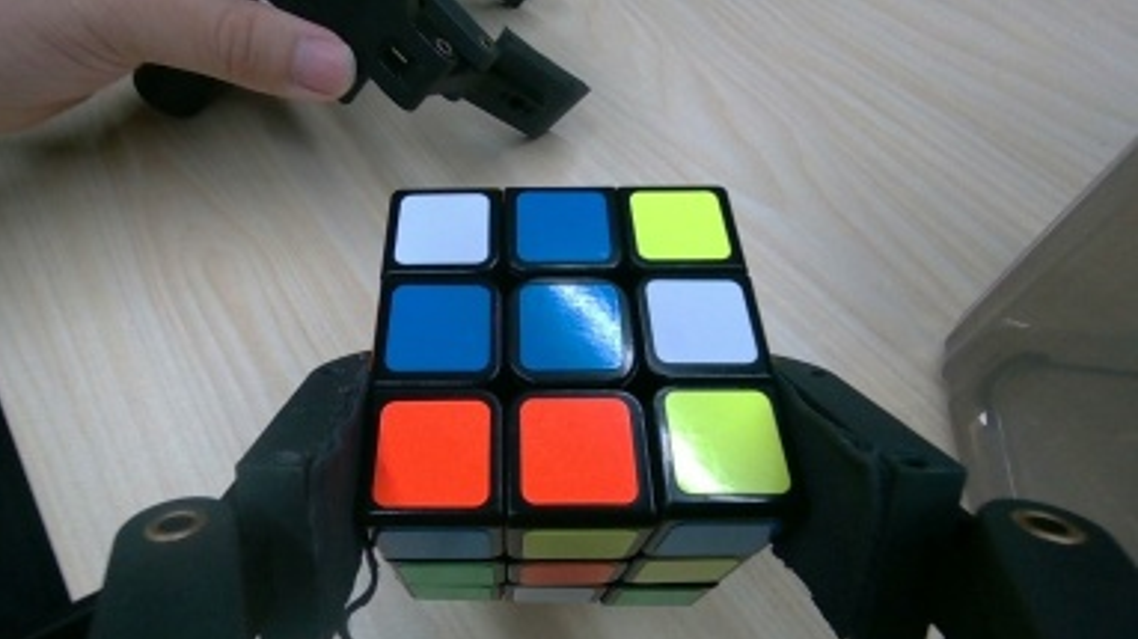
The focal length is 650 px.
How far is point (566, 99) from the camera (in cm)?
21.0
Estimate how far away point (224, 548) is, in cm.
6.2
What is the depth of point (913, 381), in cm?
18.8
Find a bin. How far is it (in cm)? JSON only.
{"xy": [1053, 355], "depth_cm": 18.5}
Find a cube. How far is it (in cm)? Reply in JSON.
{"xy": [577, 370], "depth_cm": 8.9}
